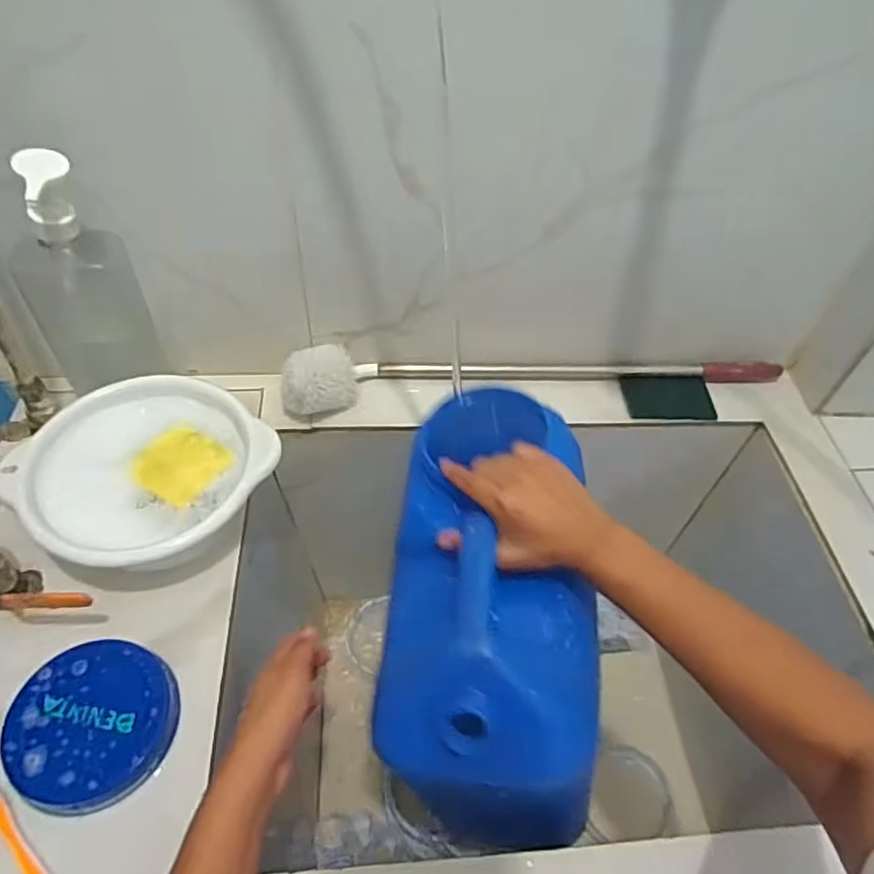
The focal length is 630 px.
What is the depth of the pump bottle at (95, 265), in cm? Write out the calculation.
Endpoints: (19, 149), (120, 379)
True span ≈ 23.4 cm
Apparent span = √((120 - 19)² + (379 - 149)²) = 251 px
Distance from the camera = focal length × true span / apparent span = 630 × 23.4 / 251 = 58.7 cm
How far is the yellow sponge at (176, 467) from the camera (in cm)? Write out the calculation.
Endpoints: (211, 436), (152, 499)
True span ≈ 8.0 cm
Apparent span = √((211 - 152)² + (499 - 436)²) = 86 px
Distance from the camera = focal length × true span / apparent span = 630 × 8.0 / 86 = 58.6 cm
